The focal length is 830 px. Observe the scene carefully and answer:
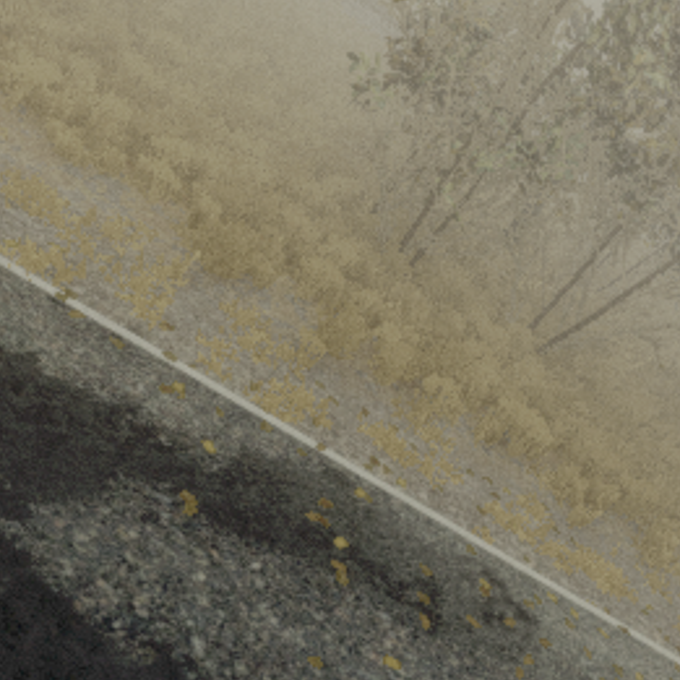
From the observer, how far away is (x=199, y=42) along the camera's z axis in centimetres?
1674

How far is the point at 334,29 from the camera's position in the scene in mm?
24649

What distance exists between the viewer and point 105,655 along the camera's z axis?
476cm

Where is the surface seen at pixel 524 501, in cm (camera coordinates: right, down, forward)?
(228, 201, 994)

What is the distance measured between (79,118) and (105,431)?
233 inches

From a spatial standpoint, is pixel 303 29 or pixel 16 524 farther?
pixel 303 29

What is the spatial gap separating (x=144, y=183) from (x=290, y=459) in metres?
4.57

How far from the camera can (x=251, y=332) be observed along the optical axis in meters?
9.16

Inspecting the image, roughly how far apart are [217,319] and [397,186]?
6.32 m

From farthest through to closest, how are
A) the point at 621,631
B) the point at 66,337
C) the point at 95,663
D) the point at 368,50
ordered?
the point at 368,50 → the point at 621,631 → the point at 66,337 → the point at 95,663

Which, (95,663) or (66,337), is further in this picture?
(66,337)

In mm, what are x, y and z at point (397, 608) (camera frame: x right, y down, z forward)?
(488, 2262, 6684)

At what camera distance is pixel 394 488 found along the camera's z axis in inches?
329

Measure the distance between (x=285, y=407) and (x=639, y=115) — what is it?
21.5ft

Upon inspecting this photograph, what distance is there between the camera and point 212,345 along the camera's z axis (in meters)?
8.69

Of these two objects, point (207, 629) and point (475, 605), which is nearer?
point (207, 629)

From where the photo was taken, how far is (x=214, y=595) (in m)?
5.64

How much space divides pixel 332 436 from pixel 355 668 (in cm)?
322

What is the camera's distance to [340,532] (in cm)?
711

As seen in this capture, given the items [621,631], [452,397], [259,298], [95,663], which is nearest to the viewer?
[95,663]

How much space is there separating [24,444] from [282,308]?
495 cm

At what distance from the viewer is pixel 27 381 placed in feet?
21.0

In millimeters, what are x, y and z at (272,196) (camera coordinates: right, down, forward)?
(-882, -1826, 11917)
